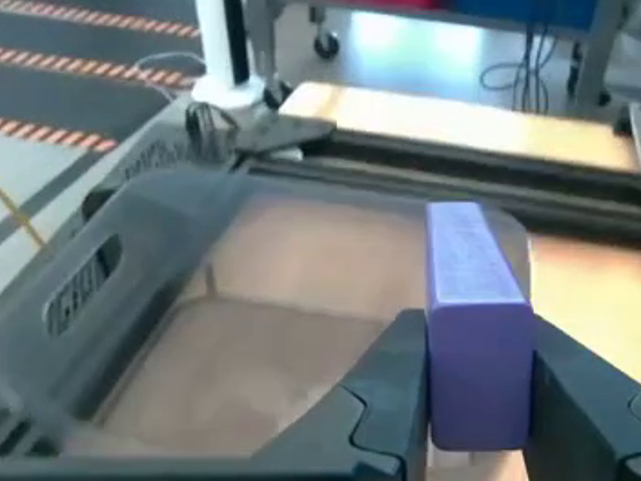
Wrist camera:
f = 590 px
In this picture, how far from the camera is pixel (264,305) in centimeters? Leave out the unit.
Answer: 34
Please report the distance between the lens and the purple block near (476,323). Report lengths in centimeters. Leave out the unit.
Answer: 8
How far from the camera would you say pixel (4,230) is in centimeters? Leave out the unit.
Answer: 179
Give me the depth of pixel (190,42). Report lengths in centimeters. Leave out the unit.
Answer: 283
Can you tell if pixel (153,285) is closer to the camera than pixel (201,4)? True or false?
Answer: True
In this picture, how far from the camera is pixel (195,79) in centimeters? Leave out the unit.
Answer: 253
